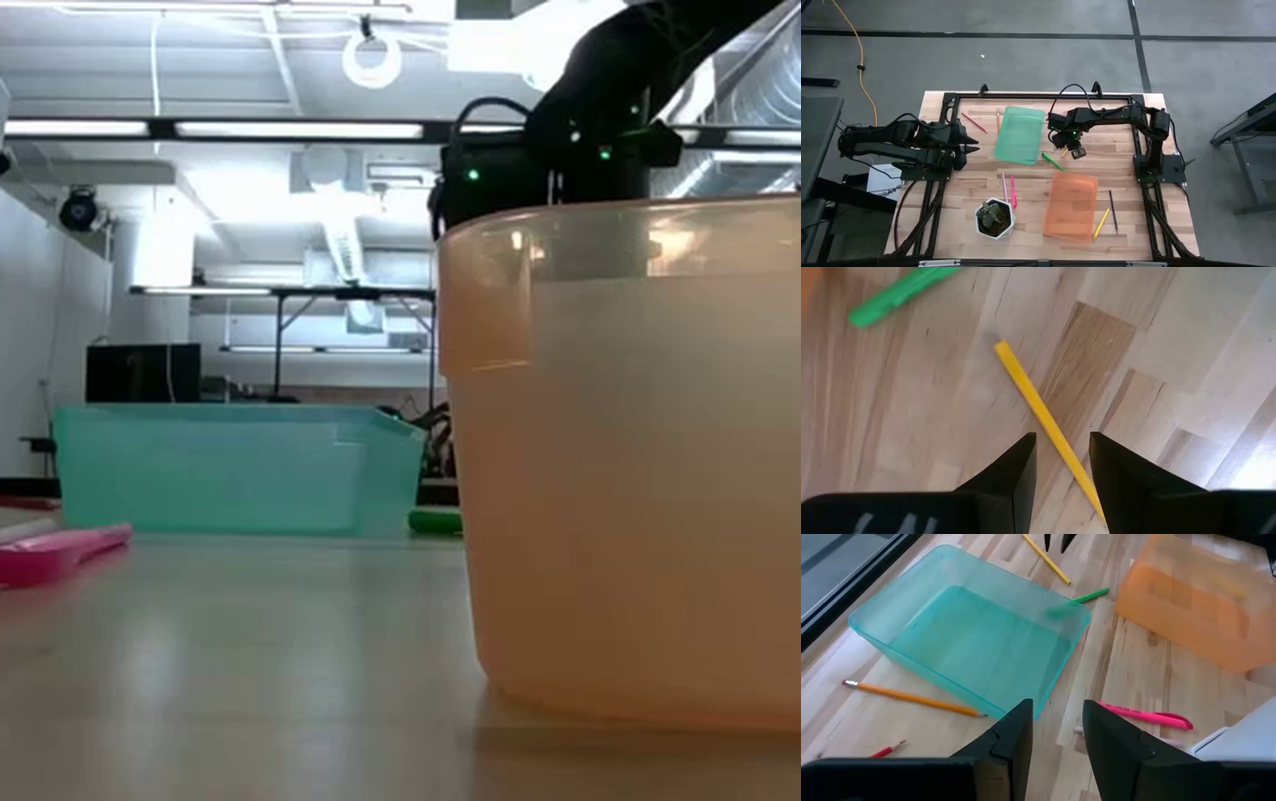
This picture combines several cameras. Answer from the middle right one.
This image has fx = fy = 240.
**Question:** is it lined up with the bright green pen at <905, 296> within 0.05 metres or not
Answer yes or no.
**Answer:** No

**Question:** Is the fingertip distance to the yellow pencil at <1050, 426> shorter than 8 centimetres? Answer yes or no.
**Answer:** Yes

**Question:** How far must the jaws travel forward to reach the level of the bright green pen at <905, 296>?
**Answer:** 1.4 inches more.

